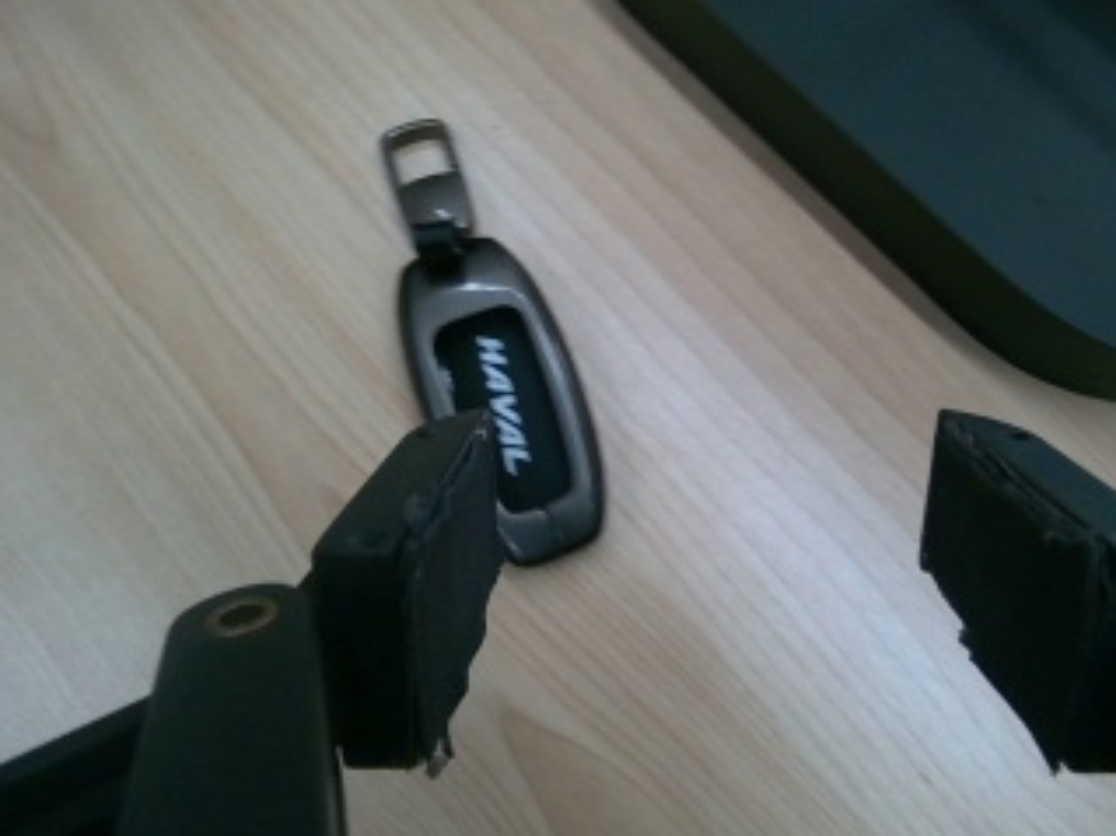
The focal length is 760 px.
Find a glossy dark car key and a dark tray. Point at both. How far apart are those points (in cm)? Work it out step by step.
Glossy dark car key: pixel (484, 344), depth ≈ 19.8 cm
Dark tray: pixel (1103, 159), depth ≈ 24.3 cm
Offset in the image plane ≈ 20.0 cm
Depth offset = 24.3 - 19.8 = 4.5 cm
Straight-line distance = √(offset in the image plane² + depth offset²) = √(20.0² + 4.5²) = 20.5 cm
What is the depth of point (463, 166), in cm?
23.1
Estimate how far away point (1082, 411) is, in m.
0.222
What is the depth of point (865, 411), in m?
0.217
